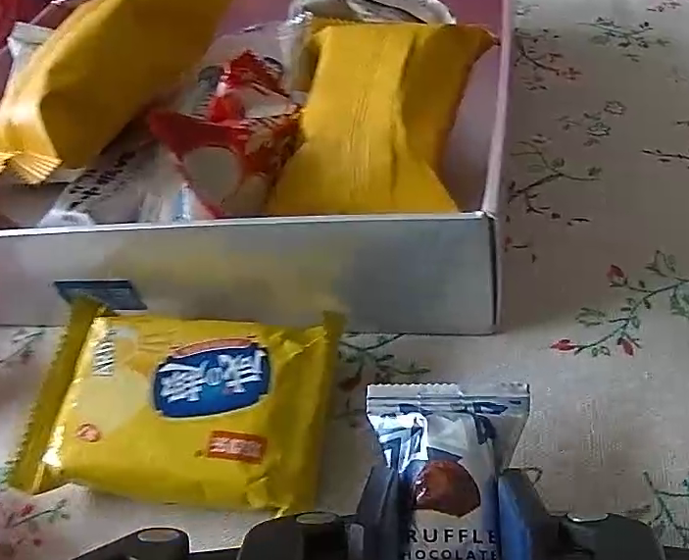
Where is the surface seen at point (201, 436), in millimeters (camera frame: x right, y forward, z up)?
(-37, 179, -39)

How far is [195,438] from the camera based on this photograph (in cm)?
17.9

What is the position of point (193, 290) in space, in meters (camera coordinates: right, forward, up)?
(-0.045, 0.213, -0.003)

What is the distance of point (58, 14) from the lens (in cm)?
36.3

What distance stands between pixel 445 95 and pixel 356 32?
0.041 meters

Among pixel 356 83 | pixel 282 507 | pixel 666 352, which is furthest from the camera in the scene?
pixel 356 83

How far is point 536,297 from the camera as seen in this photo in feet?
0.706

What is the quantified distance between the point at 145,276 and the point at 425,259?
8.5cm

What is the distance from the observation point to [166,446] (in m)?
0.179

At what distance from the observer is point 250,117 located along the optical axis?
0.236 meters

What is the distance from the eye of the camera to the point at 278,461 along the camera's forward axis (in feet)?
0.568

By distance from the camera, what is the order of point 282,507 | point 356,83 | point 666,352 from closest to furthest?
point 282,507 < point 666,352 < point 356,83

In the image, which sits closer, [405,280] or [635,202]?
[405,280]

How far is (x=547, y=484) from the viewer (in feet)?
0.563

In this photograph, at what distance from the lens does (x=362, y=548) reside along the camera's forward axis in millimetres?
96

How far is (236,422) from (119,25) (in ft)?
0.524

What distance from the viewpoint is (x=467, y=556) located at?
0.402ft

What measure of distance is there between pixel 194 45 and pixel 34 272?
0.362 ft

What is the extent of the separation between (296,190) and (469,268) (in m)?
0.057

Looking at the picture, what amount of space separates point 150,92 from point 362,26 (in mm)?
83

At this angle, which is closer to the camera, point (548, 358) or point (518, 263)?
point (548, 358)

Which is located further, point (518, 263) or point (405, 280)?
point (518, 263)

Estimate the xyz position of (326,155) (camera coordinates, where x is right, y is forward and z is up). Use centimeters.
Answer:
(-0.6, 21.1, 3.6)
